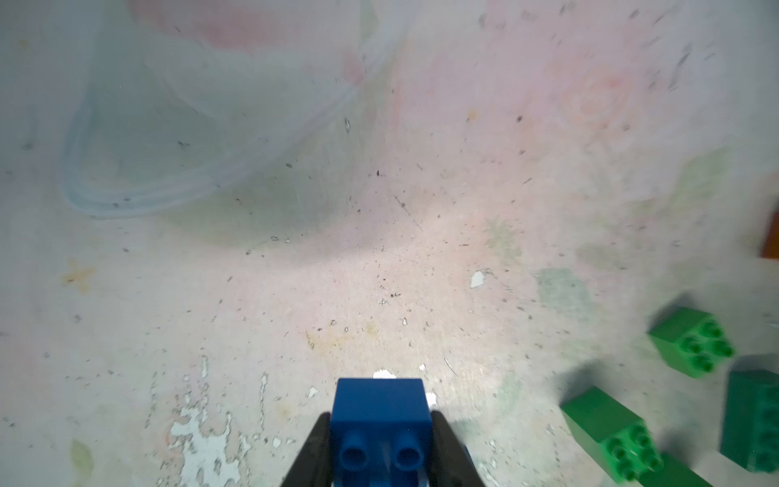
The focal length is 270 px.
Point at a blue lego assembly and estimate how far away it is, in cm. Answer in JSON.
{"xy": [379, 421], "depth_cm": 8.0}
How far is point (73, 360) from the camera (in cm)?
19.8
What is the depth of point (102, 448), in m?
0.207
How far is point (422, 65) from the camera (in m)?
0.174
